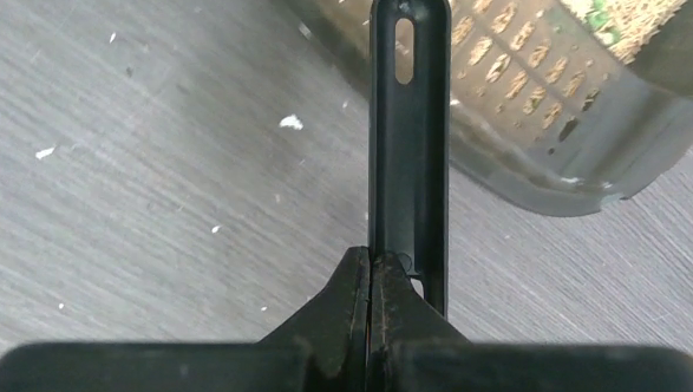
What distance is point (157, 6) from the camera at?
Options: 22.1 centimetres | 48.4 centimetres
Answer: 22.1 centimetres
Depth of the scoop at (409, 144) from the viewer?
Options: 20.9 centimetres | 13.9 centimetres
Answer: 13.9 centimetres
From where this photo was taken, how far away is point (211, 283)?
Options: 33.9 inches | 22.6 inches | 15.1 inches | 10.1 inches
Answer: 10.1 inches
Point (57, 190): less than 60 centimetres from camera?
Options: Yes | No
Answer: Yes
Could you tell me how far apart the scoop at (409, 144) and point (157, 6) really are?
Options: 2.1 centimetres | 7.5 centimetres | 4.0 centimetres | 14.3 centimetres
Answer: 14.3 centimetres
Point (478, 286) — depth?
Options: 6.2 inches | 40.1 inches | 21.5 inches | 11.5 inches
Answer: 11.5 inches
